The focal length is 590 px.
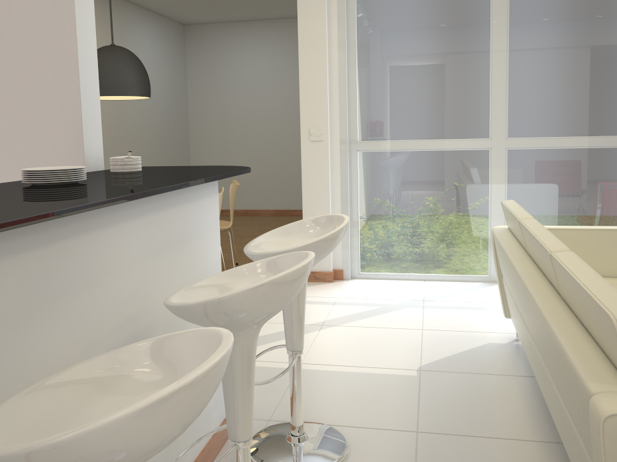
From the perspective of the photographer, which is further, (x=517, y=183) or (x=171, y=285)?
(x=517, y=183)

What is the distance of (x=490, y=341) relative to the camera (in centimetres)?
381

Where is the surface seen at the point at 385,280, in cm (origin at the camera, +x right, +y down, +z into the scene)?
(70, 45, 541)

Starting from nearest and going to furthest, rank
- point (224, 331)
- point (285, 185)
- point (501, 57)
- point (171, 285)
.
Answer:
1. point (224, 331)
2. point (171, 285)
3. point (501, 57)
4. point (285, 185)

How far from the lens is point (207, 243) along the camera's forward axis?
2452 millimetres

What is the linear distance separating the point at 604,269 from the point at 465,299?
1.31 m

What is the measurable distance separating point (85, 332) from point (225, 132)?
8.38 meters

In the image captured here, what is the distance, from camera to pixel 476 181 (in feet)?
16.8

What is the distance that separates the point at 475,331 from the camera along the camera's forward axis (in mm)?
4016

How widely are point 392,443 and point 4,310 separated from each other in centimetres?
185

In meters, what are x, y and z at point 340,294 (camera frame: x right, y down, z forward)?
(0.27, 0.54, 4.98)

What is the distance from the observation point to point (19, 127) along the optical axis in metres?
2.69

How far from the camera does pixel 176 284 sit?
2.16 metres

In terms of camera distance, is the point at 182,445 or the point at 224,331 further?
the point at 182,445

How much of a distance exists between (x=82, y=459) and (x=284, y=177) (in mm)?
8894

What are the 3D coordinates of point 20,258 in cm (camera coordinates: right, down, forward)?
(-65, 6, 134)

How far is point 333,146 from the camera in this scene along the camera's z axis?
208 inches

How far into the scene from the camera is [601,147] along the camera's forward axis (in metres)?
4.87

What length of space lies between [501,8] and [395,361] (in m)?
3.15

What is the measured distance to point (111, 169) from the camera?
2.67m

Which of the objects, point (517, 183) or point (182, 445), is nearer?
point (182, 445)

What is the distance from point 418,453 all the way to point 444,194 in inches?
120

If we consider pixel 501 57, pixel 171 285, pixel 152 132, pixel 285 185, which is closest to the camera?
pixel 171 285
